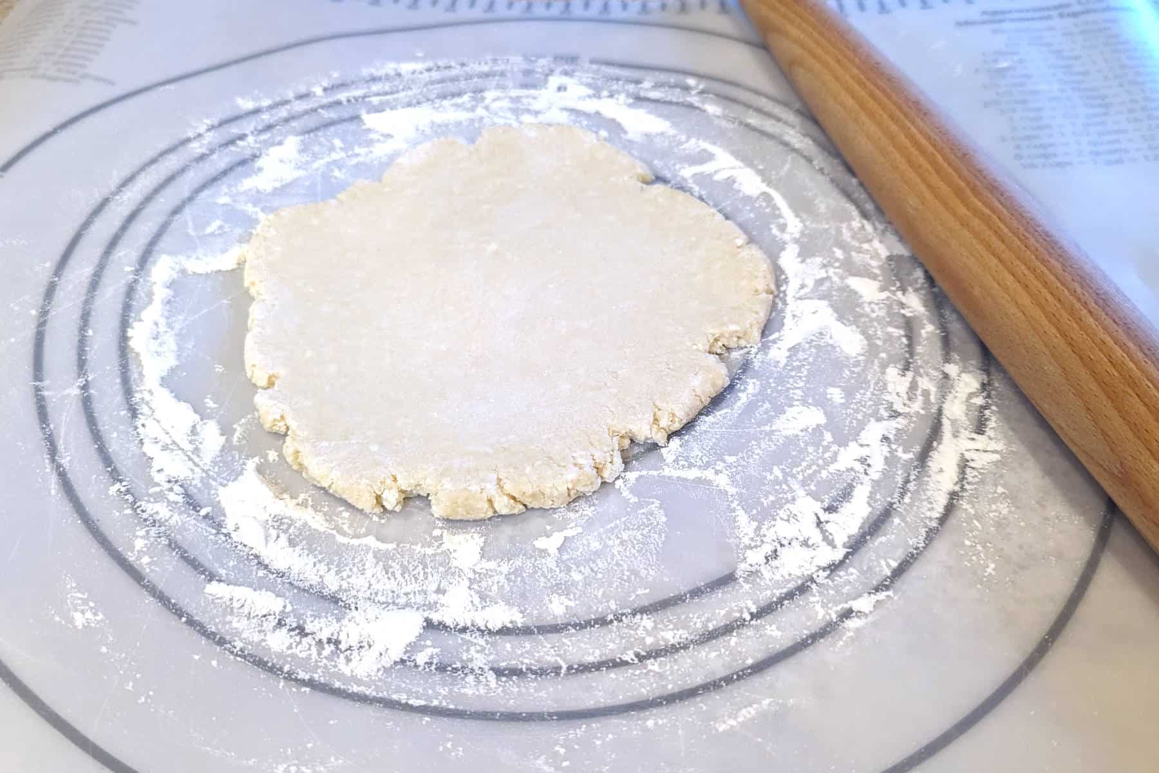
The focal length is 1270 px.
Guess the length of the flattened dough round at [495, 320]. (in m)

0.145 metres.

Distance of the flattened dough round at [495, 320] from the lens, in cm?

34.8 centimetres.

